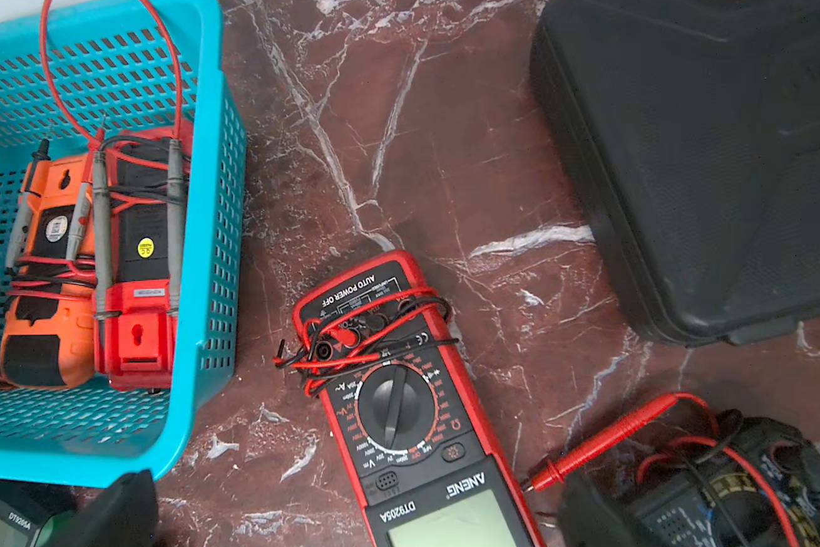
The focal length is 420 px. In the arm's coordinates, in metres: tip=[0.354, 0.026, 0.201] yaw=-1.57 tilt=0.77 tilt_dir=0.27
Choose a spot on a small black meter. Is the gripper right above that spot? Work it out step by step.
Small black meter: pixel (749, 519)
Spot straight below the gripper: (418, 425)
Offset right in the image ≈ 0.150 m
Offset up in the image ≈ -0.033 m
Image right, in the arm's axes = (cos(yaw), sin(yaw)) = (cos(-1.57), sin(-1.57)) = (0.001, -1.000)
Image up, in the arm's axes = (-sin(yaw), cos(yaw)) = (1.000, 0.001)
Move = offset right * image right + offset up * image up = 0.150 * (0.001, -1.000) + (-0.033) * (1.000, 0.001) = (-0.033, -0.150) m
Goal = tip + move = (0.354, 0.026) + (-0.033, -0.150) = (0.321, -0.124) m
Length of the move = sqrt((-0.033)^2 + (-0.150)^2) = 0.154 m
Lined up (within 0.02 m)? 0.154 >= 0.02, so no
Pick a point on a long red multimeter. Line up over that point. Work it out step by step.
Long red multimeter: pixel (417, 456)
Spot straight below the gripper: (418, 425)
Offset right in the image ≈ -0.001 m
Offset up in the image ≈ -0.016 m
Image right, in the arm's axes = (cos(yaw), sin(yaw)) = (cos(-1.57), sin(-1.57)) = (0.001, -1.000)
Image up, in the arm's axes = (-sin(yaw), cos(yaw)) = (1.000, 0.001)
Move = offset right * image right + offset up * image up = -0.001 * (0.001, -1.000) + (-0.016) * (1.000, 0.001) = (-0.016, 0.001) m
Goal = tip + move = (0.354, 0.026) + (-0.016, 0.001) = (0.338, 0.027) m
Length of the move = sqrt((-0.016)^2 + 0.001^2) = 0.016 m
Lined up before moving (within 0.02 m)? 0.016 < 0.02, so yes
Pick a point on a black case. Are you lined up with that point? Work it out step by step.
Black case: pixel (767, 142)
Spot straight below the gripper: (418, 425)
Offset right in the image ≈ 0.168 m
Offset up in the image ≈ 0.123 m
Image right, in the arm's axes = (cos(yaw), sin(yaw)) = (cos(-1.57), sin(-1.57)) = (0.001, -1.000)
Image up, in the arm's axes = (-sin(yaw), cos(yaw)) = (1.000, 0.001)
Move = offset right * image right + offset up * image up = 0.168 * (0.001, -1.000) + 0.123 * (1.000, 0.001) = (0.123, -0.168) m
Goal = tip + move = (0.354, 0.026) + (0.123, -0.168) = (0.477, -0.142) m
Length of the move = sqrt(0.123^2 + (-0.168)^2) = 0.208 m
Lined up (within 0.02 m)? 0.208 >= 0.02, so no
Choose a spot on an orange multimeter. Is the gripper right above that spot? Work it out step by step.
Orange multimeter: pixel (45, 274)
Spot straight below the gripper: (418, 425)
Offset right in the image ≈ -0.264 m
Offset up in the image ≈ 0.088 m
Image right, in the arm's axes = (cos(yaw), sin(yaw)) = (cos(-1.57), sin(-1.57)) = (0.001, -1.000)
Image up, in the arm's axes = (-sin(yaw), cos(yaw)) = (1.000, 0.001)
Move = offset right * image right + offset up * image up = -0.264 * (0.001, -1.000) + 0.088 * (1.000, 0.001) = (0.088, 0.264) m
Goal = tip + move = (0.354, 0.026) + (0.088, 0.264) = (0.442, 0.290) m
Length of the move = sqrt(0.088^2 + 0.264^2) = 0.278 m
Lined up (within 0.02 m)? 0.278 >= 0.02, so no
